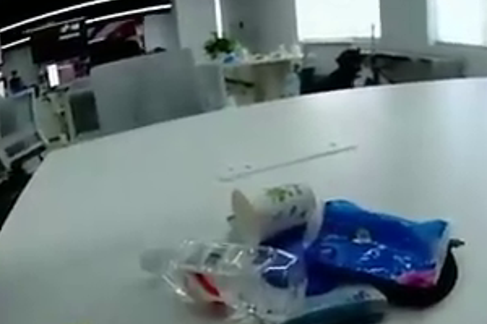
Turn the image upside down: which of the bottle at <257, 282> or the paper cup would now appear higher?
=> The bottle
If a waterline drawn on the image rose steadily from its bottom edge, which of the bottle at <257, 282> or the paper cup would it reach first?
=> The bottle
